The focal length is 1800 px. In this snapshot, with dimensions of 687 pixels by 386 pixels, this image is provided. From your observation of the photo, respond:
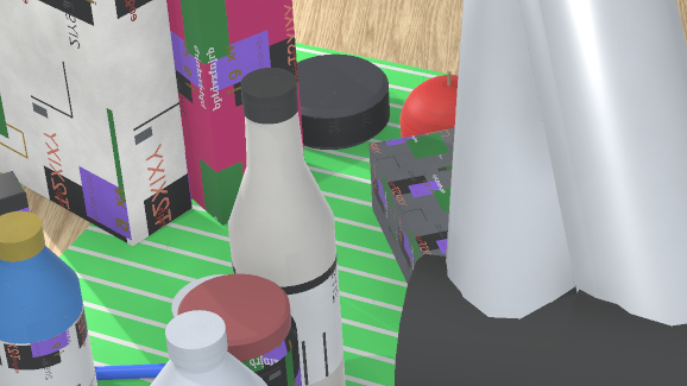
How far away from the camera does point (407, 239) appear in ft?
3.79

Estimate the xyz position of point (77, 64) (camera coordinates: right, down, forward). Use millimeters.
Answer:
(-173, -84, 1170)

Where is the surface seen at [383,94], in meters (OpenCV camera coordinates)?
(0.029, -0.072, 1.315)

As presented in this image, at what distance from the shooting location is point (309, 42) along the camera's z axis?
4.738 feet

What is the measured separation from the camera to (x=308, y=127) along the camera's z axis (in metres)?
1.30

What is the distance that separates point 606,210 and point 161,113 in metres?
0.54

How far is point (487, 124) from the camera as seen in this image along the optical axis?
32.58 inches

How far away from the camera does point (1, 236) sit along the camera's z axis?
99.8 centimetres

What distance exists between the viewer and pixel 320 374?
104.8 centimetres

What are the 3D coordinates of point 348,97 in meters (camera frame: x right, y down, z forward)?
(0.004, -0.069, 1.307)

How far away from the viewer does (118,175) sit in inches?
47.26

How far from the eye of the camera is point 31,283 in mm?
1006

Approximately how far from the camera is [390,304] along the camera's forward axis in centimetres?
116.8
